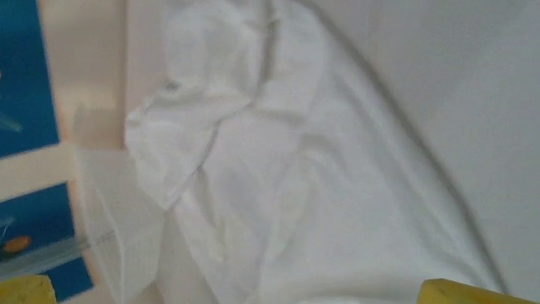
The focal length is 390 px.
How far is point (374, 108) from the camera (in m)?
0.261
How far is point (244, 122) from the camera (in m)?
0.405
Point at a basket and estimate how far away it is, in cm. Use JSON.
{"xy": [109, 215], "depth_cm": 66.3}
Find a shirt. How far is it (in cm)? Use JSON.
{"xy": [290, 176], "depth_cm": 35.6}
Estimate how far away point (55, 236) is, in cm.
98.1
